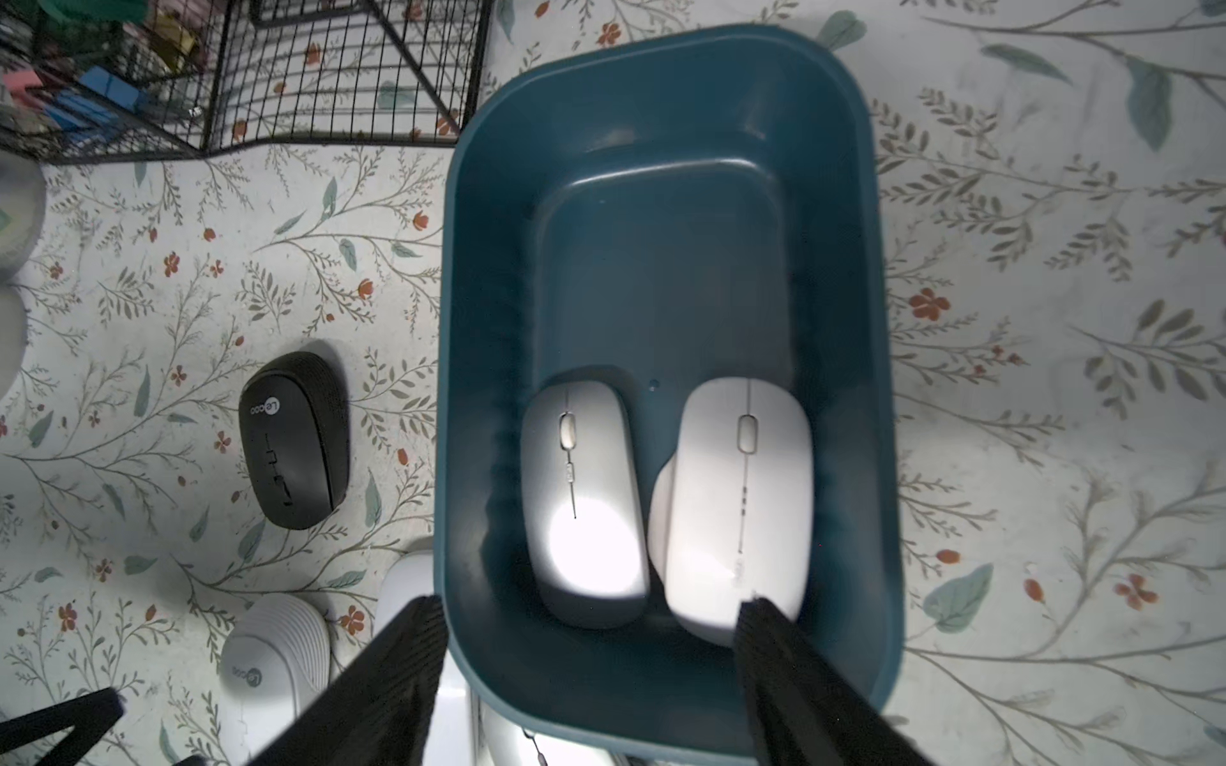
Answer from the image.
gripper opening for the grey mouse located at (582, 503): 56 mm
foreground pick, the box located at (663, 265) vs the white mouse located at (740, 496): the white mouse
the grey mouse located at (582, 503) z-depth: 201 mm
